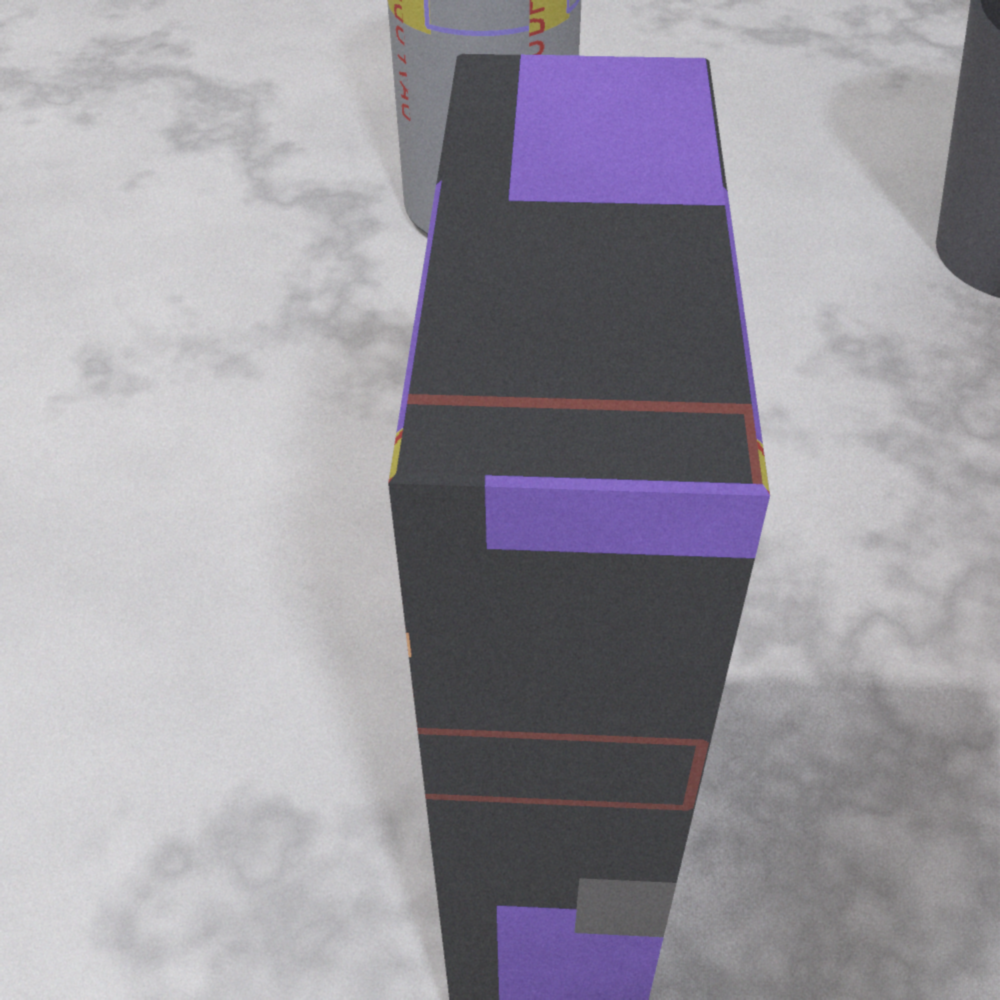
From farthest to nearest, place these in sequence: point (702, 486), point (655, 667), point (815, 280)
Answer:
point (815, 280) > point (655, 667) > point (702, 486)

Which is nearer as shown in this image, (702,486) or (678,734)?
(702,486)

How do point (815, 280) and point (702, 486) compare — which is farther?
point (815, 280)

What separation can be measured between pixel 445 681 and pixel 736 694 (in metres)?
0.177

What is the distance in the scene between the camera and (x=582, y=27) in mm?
559

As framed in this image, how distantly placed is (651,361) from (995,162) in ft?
1.002

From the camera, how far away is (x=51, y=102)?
1.693ft

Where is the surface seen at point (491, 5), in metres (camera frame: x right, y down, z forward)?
(-0.003, -0.155, 0.365)

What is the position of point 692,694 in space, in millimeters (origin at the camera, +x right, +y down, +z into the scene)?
(24, 24, 145)

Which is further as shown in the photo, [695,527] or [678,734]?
[678,734]

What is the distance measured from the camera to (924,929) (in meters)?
0.264

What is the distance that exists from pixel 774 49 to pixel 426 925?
43.9 cm

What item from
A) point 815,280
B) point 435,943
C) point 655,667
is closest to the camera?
point 655,667

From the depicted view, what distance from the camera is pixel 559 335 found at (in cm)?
13.4

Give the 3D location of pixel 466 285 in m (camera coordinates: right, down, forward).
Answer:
(-0.004, -0.026, 0.140)

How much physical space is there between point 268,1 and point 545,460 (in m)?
0.535

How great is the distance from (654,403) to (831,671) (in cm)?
20.6

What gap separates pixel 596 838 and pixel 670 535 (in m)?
0.071

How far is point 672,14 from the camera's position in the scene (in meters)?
0.567

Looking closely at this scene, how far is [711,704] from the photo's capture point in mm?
147

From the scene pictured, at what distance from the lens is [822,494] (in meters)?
0.354

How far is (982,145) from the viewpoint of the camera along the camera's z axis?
383mm

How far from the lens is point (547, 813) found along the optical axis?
0.170 meters
